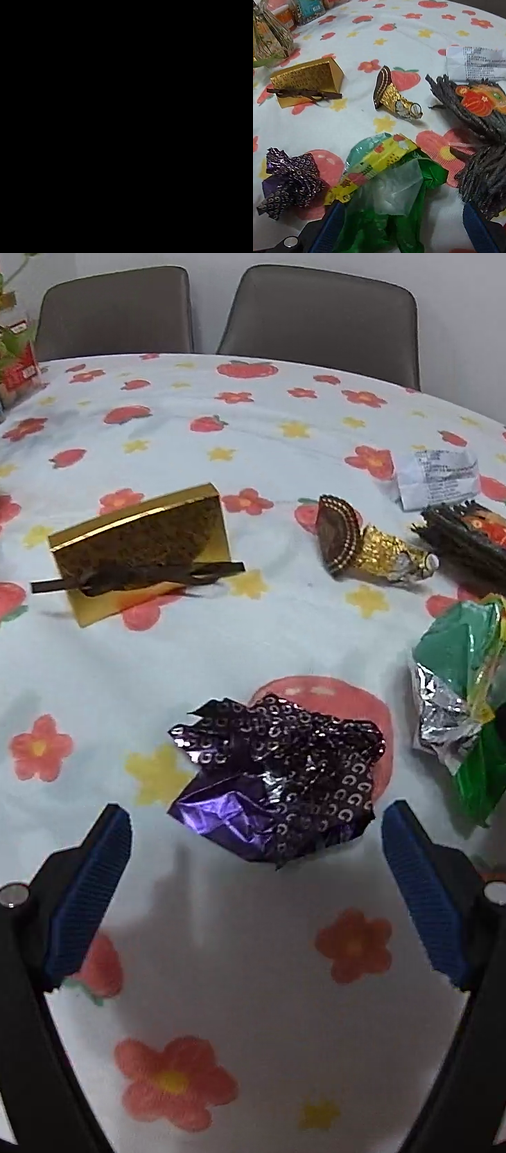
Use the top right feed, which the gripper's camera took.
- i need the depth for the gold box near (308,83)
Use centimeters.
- 24.7 centimeters.
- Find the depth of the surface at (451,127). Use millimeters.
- 198 millimeters.
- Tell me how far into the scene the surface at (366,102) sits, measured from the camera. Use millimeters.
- 239 millimeters.
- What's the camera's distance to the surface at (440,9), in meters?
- 0.404 meters.
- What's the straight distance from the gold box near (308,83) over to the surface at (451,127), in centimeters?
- 18.9 centimeters.
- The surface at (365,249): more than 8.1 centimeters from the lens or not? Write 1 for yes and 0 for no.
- 1
